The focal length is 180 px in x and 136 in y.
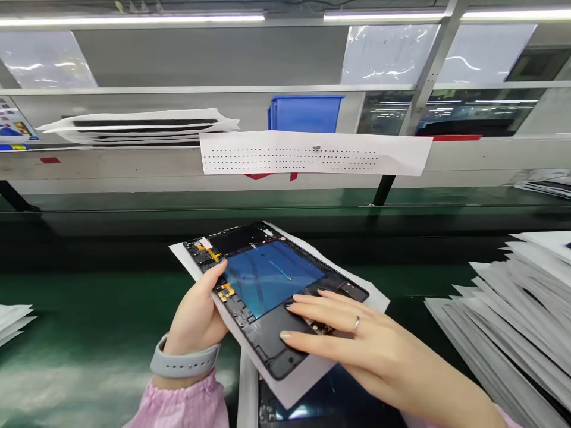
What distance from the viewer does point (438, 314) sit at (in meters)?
0.420

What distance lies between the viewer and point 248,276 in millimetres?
245

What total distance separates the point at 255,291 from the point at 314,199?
1018mm

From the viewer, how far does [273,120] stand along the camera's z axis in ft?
1.809

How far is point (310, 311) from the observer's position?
19.3 centimetres

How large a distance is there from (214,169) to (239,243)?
160 millimetres

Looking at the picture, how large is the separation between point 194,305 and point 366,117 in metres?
3.877

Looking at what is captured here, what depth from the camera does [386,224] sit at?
1147 millimetres

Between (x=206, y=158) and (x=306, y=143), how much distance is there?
0.424ft

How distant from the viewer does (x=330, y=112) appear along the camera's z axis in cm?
54.9

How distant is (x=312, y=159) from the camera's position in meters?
0.249

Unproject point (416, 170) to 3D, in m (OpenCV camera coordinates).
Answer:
(0.176, -0.078, 0.263)

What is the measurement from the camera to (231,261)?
10.57 inches

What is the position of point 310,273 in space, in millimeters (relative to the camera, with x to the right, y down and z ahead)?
(35, 112, 266)

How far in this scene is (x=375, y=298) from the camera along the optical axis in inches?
10.13

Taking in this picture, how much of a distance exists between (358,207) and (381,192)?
0.553 ft

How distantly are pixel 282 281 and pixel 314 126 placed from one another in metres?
0.584

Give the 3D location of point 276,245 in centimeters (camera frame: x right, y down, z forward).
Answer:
(-1.6, 7.1, 31.5)
